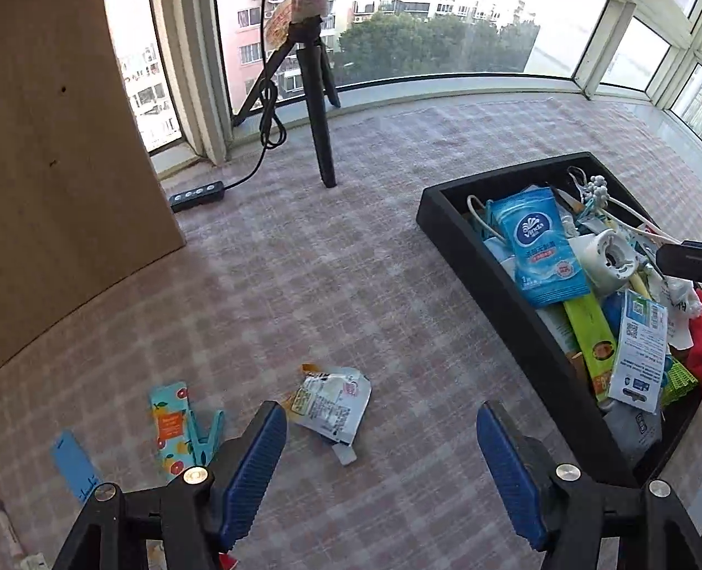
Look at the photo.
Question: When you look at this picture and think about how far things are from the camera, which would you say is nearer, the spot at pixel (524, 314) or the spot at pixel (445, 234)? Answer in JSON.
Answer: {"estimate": "spot at pixel (524, 314)"}

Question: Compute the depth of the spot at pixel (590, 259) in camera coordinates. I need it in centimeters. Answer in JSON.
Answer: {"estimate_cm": 24.9}

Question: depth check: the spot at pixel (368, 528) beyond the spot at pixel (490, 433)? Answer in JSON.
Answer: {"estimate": true}

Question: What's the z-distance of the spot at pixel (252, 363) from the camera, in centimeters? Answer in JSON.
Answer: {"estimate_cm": 25.9}

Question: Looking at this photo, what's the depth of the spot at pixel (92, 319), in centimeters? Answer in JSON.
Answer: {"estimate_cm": 28.0}

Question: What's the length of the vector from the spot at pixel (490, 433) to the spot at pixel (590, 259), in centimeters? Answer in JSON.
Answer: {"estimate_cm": 24.4}

